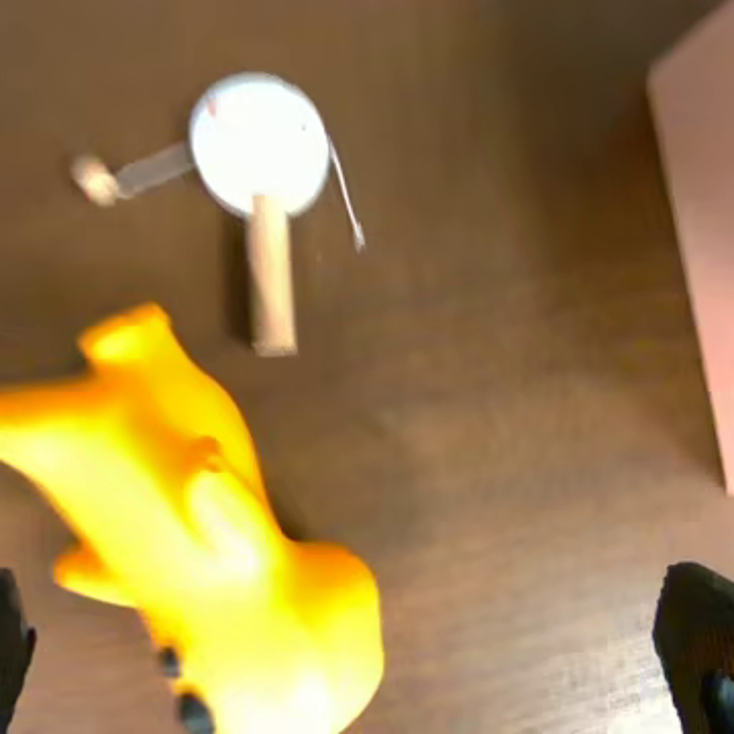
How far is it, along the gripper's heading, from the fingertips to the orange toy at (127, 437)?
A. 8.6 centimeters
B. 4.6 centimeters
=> A
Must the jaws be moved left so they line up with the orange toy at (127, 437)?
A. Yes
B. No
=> A
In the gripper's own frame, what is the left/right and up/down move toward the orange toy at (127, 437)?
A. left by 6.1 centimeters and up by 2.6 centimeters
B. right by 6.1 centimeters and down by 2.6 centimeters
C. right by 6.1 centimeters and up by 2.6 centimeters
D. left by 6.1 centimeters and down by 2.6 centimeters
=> D
